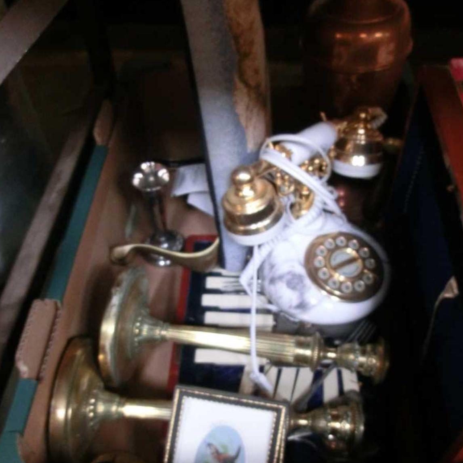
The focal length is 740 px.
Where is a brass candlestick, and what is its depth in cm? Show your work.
Position in the image: (104, 405)
Edges: (50, 405), (362, 423)
Size in pixels = √((362 - 50)² + (423 - 405)²) = 313 px
Physical size ≈ 24.7 cm
Depth = focal length × physical size / size in pixels = 740 × 24.7 / 313 = 58.4 cm
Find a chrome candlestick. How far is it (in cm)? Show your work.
Position in the image: (156, 206)
Edges: (148, 162), (167, 266)
Size in pixels = √((167 - 148)² + (266 - 162)²) = 106 px
Physical size ≈ 10.2 cm
Depth = focal length × physical size / size in pixels = 740 × 10.2 / 106 = 71.2 cm
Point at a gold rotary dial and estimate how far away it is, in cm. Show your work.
Position in the image: (344, 266)
Edges: (308, 246), (380, 286)
Size in pixels = √((380 - 308)² + (286 - 246)²) = 82 px
Physical size ≈ 6.7 cm
Depth = focal length × physical size / size in pixels = 740 × 6.7 / 82 = 60.5 cm
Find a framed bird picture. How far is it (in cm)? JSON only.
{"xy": [222, 457], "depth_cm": 57.4}
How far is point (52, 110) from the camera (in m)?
0.968
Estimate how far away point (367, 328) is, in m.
0.657
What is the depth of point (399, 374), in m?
0.629
